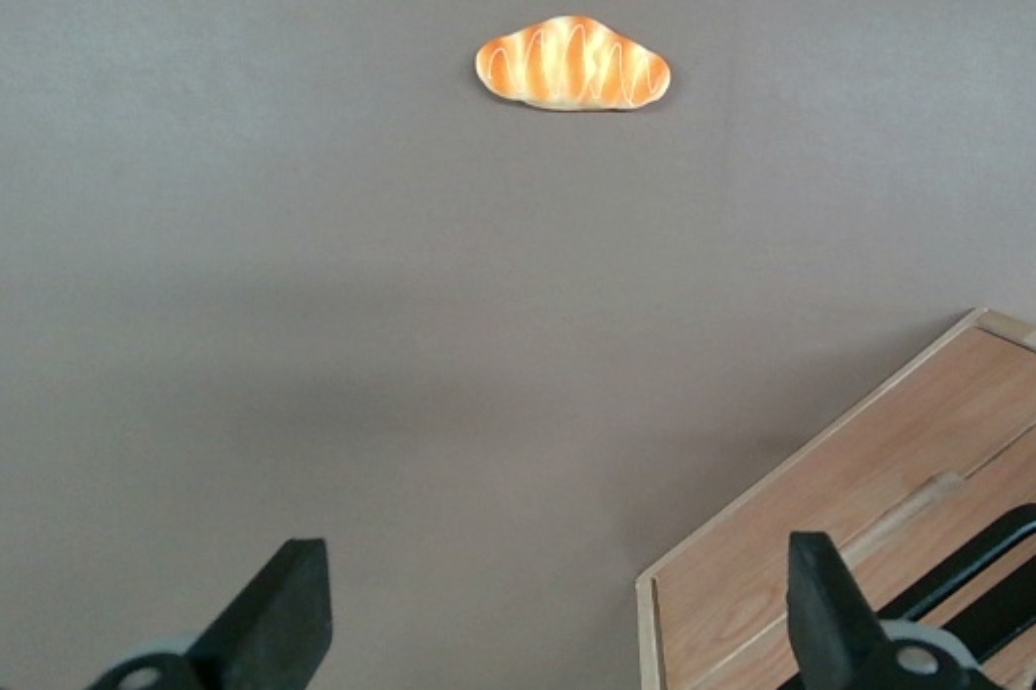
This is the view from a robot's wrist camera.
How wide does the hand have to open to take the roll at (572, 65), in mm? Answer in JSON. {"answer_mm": 63}
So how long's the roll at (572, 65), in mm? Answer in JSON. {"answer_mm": 133}
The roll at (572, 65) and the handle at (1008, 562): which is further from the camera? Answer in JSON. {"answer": "roll"}
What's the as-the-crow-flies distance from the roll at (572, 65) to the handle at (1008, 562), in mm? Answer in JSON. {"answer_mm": 383}
